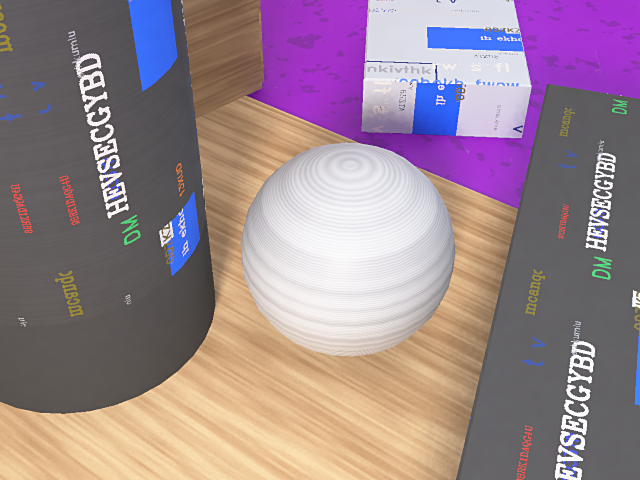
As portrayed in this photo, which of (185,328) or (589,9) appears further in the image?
(589,9)

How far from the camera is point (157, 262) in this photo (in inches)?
9.59

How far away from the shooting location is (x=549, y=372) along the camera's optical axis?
0.683ft

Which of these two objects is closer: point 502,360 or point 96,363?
point 502,360

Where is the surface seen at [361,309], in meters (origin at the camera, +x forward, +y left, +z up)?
(0.242, -0.012, -0.020)

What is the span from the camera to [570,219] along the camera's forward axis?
250 millimetres

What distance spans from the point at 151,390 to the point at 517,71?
203 mm

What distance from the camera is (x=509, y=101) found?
36.2 cm

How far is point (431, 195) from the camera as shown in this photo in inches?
10.02

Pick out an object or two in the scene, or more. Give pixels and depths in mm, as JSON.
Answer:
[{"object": "ball", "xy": [348, 249], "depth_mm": 237}]

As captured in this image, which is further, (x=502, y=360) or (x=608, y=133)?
(x=608, y=133)

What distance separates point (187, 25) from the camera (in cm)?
35.2

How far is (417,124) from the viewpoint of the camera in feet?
1.22

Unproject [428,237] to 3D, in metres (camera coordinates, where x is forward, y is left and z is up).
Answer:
(0.246, -0.031, 0.001)

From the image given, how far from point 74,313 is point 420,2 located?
9.69 inches

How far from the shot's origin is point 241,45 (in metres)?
0.38

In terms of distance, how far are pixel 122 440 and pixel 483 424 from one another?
11.5 centimetres

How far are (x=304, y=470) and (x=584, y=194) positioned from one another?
116mm
